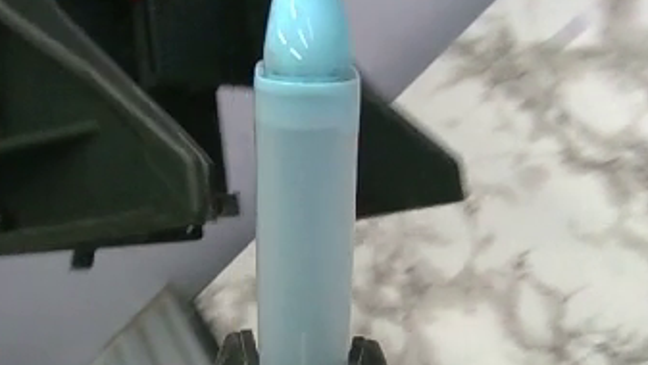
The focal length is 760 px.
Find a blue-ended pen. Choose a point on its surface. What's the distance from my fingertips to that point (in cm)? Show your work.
Where the fingertips would meet: at (314, 359), depth ≈ 14.9 cm
Blue-ended pen: at (308, 91), depth ≈ 9.6 cm
Forward = object depth − fingertip depth = 9.6 − 14.9 = -5.3 cm
Right of the fingertips ≈ 0.1 cm
Down from the fingertips ≈ -4.1 cm
Total distance = √(forward² + right² + down²) = √((-5.3)² + 0.1² + (-4.1)²) = 6.7 cm
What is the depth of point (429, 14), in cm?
73.5
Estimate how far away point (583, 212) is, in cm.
52.5
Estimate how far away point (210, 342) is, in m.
0.668
